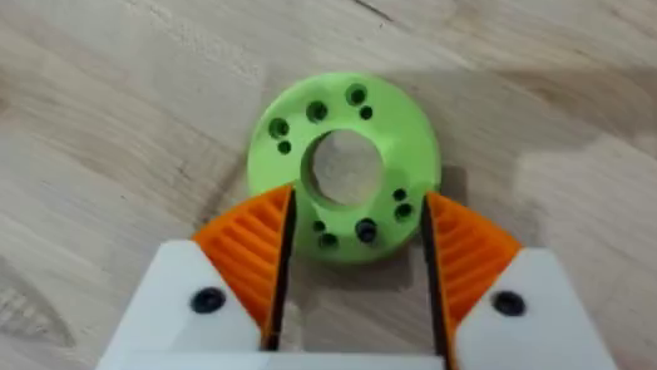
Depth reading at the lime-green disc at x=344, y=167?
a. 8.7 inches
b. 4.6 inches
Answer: a.
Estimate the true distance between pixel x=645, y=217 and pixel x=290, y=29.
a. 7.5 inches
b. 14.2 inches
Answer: a.
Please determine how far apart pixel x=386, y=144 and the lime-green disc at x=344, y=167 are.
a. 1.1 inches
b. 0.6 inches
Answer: a.
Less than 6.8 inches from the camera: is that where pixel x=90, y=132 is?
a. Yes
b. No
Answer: b.
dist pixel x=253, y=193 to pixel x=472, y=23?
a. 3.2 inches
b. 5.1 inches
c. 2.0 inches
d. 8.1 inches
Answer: b.
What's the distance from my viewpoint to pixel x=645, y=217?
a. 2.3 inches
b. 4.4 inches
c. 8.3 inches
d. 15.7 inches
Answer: c.
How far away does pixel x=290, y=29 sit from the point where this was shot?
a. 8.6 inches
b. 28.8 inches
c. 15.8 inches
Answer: a.
